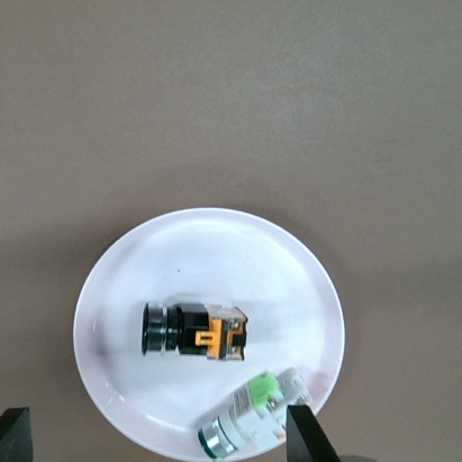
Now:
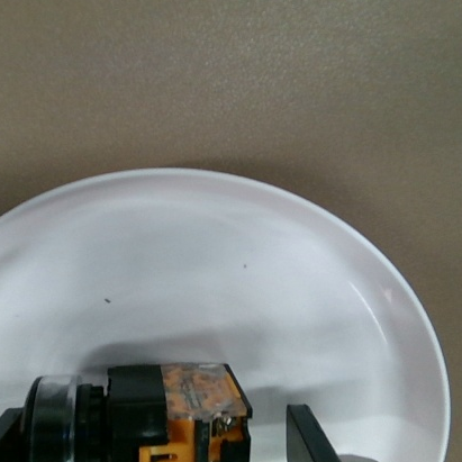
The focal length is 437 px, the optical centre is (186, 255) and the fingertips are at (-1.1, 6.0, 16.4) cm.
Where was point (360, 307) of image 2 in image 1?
[304, 279]
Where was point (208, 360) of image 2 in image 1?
[227, 303]
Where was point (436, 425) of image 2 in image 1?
[338, 337]
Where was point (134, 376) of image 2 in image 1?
[191, 305]
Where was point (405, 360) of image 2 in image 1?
[324, 306]
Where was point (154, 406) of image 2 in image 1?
[203, 314]
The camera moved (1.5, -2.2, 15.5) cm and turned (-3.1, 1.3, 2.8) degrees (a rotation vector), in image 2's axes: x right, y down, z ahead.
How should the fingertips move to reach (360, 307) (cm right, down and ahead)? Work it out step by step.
In image 1: (304, 279)
Lens distortion: small
Without the rotation = (304, 279) rotated by (3.1, -1.3, -2.8) degrees = (294, 250)
Disparity in x = 294 − 360 = -66 px
Pixels from centre = 294 − 186 = 108 px
Depth = (focal length × move right − pixels from centre × move ahead) / disparity = (437 × 1.5 − 108 × 15.5) / (-66) = (655.5 − 1674) / (-66) = -1018.5 / (-66) = 15.4 cm
Right of the camera = (x − centre x) × depth / focal length = (360 − 186) × 15.4 / 437 = 6.1 cm
Down from the camera = (y − centre y) × depth / focal length = (307 − 255) × 15.4 / 437 = 1.8 cm
From the fingertips = (right, down, depth) − fingertips = (6.1, 1.8, 15.4) − (-1.1, 6.0, 16.4) = (7.2, -4.2, -1.0) cm
Would the fingertips close on that exact spot? no
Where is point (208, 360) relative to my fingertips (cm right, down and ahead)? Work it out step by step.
In image 1: (227, 303)
Lens distortion: small
Without the rotation = (227, 303) rotated by (3.1, -1.3, -2.8) degrees = (219, 277)
Disparity in y = 277 − 360 = -83 px
Pixels from centre = 277 − 255 = 22 px
Depth = (focal length × move down − pixels from centre × move ahead) / disparity = (437 × (-2.2) − 22 × 15.5) / (-83) = (-961.4 − 341) / (-83) = -1302.4 / (-83) = 15.7 cm
Right of the camera = (x − centre x) × depth / focal length = (208 − 186) × 15.7 / 437 = 0.8 cm
Down from the camera = (y − centre y) × depth / focal length = (360 − 255) × 15.7 / 437 = 3.8 cm
From the fingertips = (right, down, depth) − fingertips = (0.8, 3.8, 15.7) − (-1.1, 6.0, 16.4) = (1.9, -2.2, -0.7) cm
Would the fingertips close on that exact spot? no
